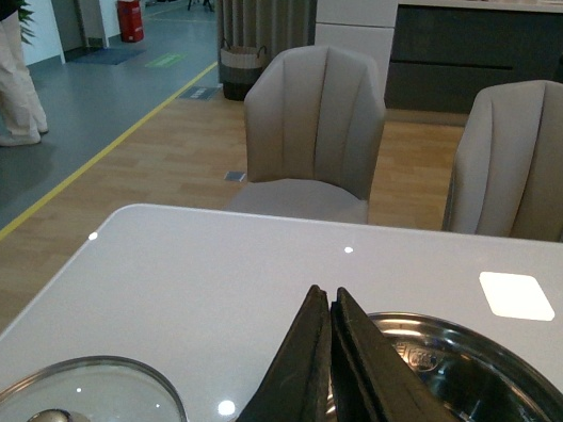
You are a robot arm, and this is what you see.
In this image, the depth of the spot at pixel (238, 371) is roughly 501 mm.
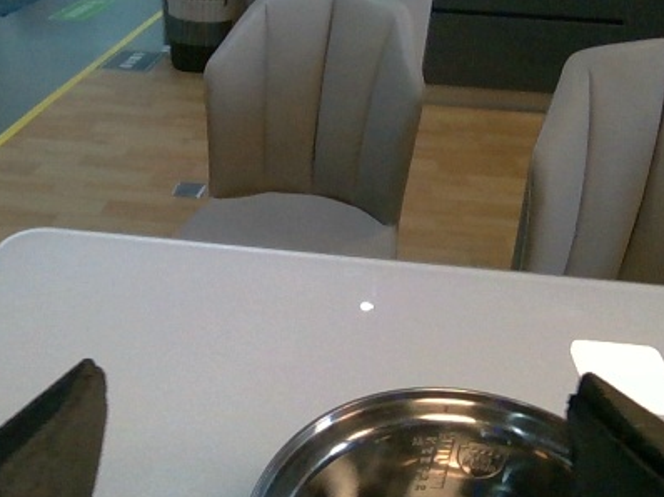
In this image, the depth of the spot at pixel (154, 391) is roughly 590 mm.
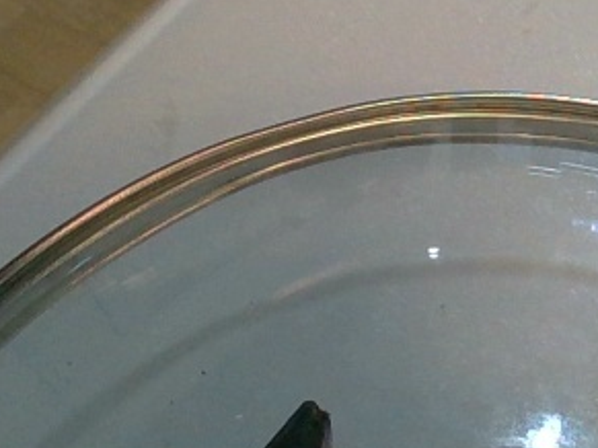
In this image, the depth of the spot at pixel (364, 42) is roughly 225 mm.
